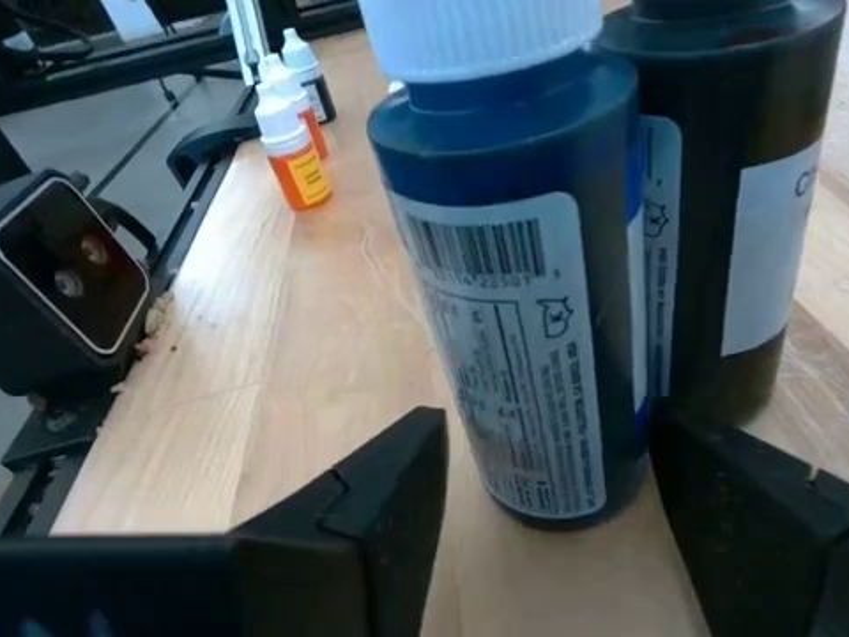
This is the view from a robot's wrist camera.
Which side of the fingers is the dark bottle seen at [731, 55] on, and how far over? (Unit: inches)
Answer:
0.7 inches right, more or less.
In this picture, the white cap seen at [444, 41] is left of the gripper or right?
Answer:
Should be left.
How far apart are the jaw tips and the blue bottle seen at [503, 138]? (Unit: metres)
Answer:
Around 0.061 metres, I'd say.
